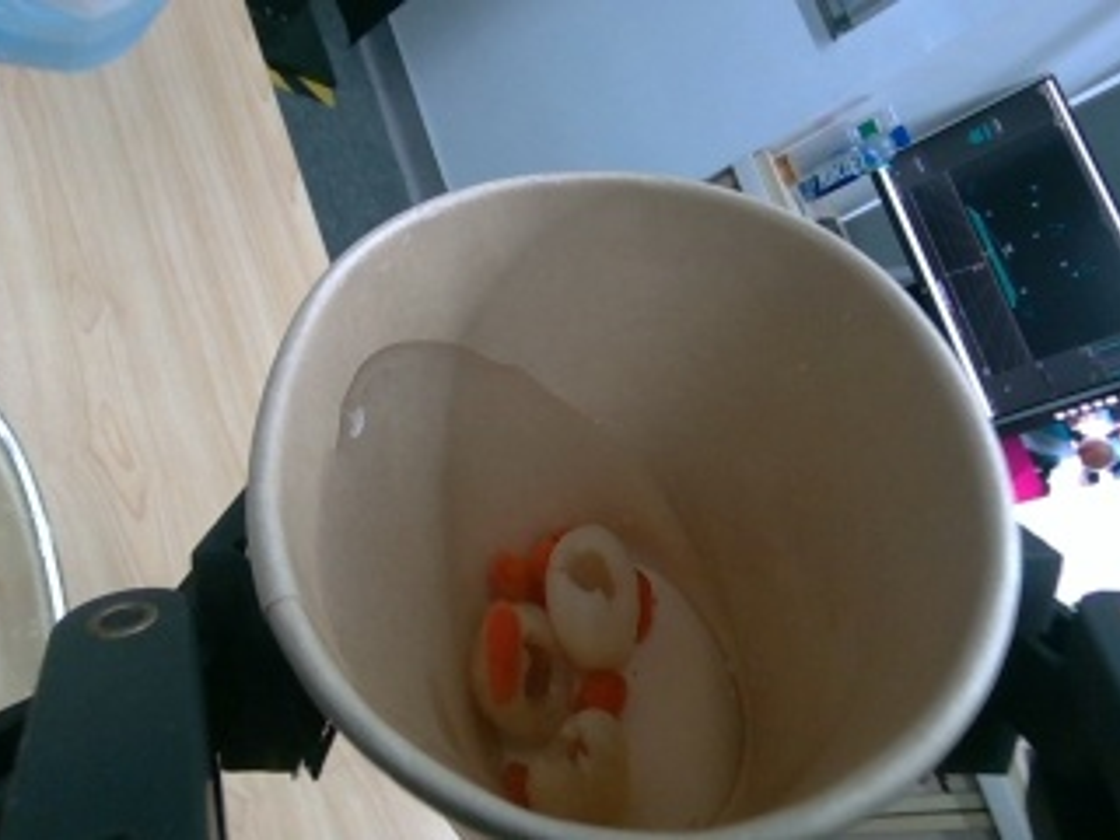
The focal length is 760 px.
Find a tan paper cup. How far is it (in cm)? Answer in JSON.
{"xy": [600, 348], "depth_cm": 12.1}
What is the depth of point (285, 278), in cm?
50.5
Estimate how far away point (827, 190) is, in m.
1.522
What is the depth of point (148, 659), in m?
0.061
